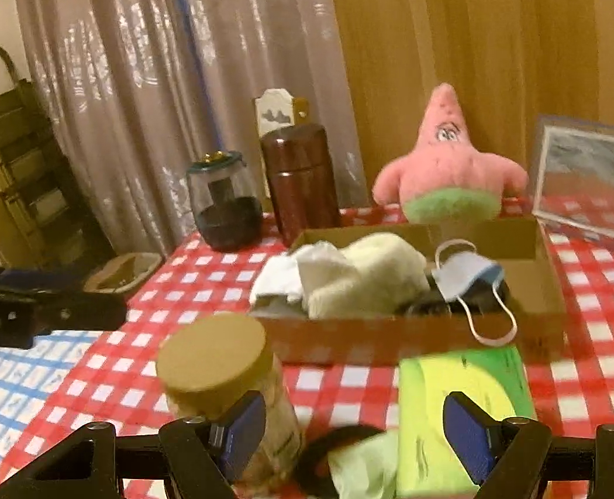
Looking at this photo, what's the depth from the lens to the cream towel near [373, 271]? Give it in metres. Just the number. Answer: 0.457
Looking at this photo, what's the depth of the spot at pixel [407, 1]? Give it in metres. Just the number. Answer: 0.630
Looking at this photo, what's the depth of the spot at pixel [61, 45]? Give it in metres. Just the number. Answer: 1.777
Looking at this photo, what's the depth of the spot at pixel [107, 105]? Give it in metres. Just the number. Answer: 1.856
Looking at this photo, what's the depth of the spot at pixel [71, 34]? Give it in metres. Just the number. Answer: 1.721
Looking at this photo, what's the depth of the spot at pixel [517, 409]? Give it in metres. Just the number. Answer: 0.256
